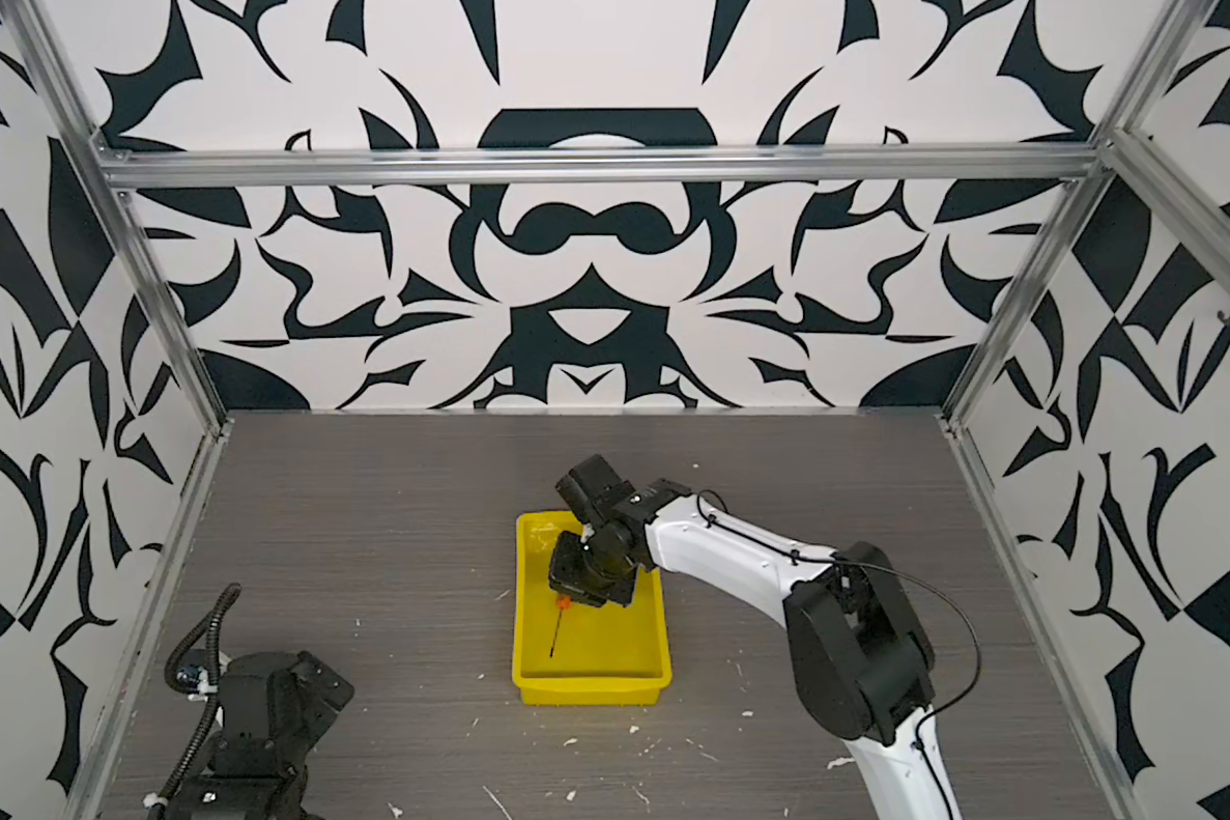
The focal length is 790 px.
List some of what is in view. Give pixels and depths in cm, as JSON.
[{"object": "aluminium frame crossbar", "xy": [1060, 165], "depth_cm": 96.5}]
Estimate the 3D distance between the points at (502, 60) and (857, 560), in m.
0.670
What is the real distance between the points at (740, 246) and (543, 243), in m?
0.269
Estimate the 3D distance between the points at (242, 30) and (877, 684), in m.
0.903
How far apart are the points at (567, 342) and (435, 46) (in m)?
0.437
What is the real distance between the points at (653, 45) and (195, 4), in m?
0.491
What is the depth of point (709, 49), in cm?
86.7
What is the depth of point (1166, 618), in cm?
85.6
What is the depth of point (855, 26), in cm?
84.9
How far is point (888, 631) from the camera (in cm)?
61.0
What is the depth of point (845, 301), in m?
1.141
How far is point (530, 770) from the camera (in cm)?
88.2
